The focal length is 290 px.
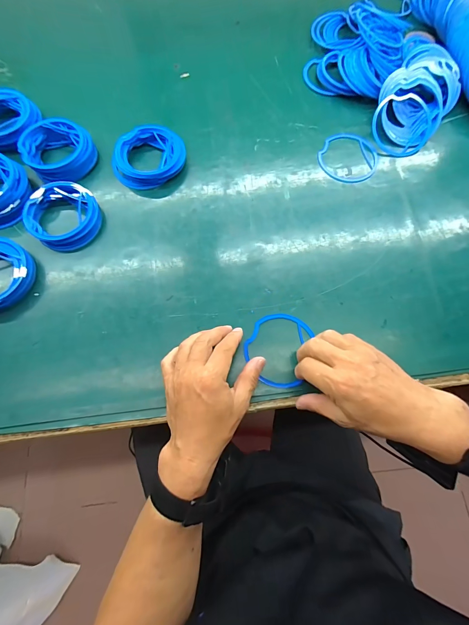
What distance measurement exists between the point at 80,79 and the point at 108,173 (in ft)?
1.204

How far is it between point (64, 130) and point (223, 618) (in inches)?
25.15

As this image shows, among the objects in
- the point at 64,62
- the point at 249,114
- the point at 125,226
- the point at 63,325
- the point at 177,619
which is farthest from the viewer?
the point at 64,62

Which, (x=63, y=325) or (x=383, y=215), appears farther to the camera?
(x=383, y=215)

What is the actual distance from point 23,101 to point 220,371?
52.4 cm

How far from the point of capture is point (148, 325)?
38.6cm

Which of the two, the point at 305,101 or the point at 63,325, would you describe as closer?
the point at 63,325

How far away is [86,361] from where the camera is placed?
0.371m

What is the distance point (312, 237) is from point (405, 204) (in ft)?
0.520

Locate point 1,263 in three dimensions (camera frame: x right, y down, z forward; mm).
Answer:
(-327, -69, 411)

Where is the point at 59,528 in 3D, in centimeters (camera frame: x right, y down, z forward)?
(-56.5, 69.5, 94.3)

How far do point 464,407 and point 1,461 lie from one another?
1324 mm

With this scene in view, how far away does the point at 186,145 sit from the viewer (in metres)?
0.478

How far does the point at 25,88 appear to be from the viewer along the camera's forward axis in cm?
64.4

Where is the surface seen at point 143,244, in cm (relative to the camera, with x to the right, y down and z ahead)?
(-13.1, -9.8, 42.3)

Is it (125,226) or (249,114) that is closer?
(125,226)

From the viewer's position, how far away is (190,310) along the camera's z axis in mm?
393

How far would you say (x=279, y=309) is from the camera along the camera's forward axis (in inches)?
15.55

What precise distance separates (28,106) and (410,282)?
64.0 cm

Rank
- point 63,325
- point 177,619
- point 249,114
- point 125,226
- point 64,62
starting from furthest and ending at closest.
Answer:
point 64,62 → point 249,114 → point 125,226 → point 63,325 → point 177,619

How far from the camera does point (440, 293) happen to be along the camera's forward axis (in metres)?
0.401

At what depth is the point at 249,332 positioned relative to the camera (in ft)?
1.258

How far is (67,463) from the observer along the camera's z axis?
1017 millimetres
